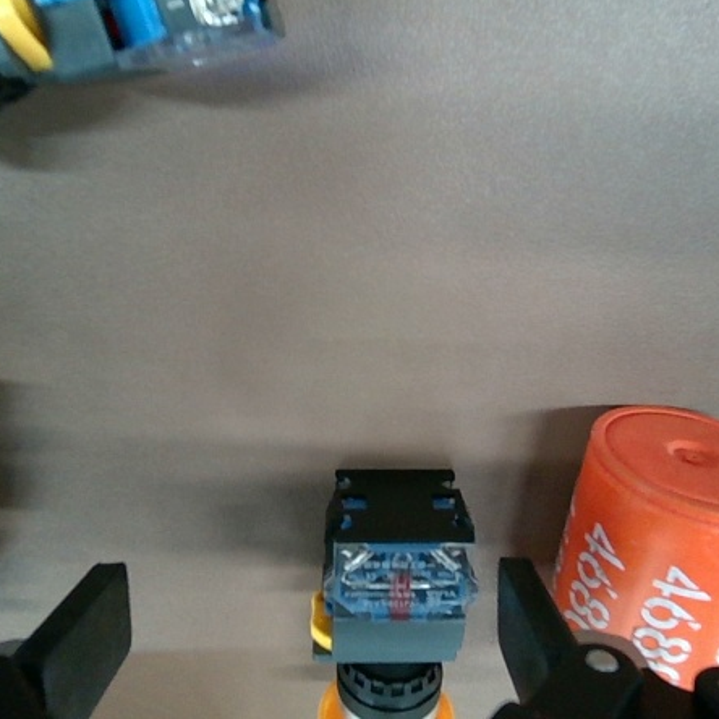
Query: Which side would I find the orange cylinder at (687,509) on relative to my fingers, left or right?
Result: right
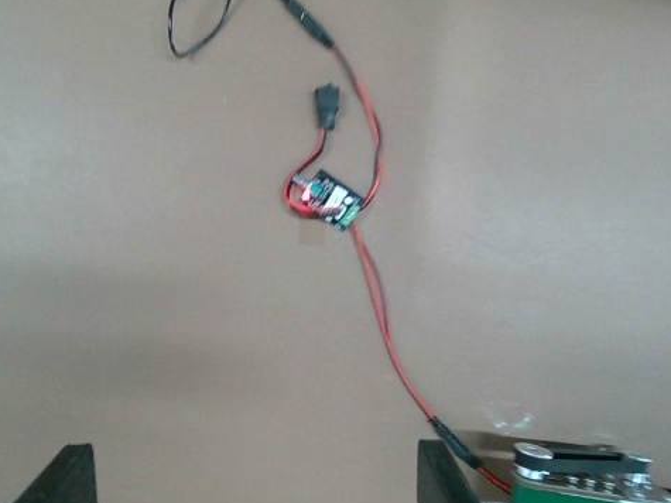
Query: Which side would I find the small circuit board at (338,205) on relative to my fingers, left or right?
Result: right
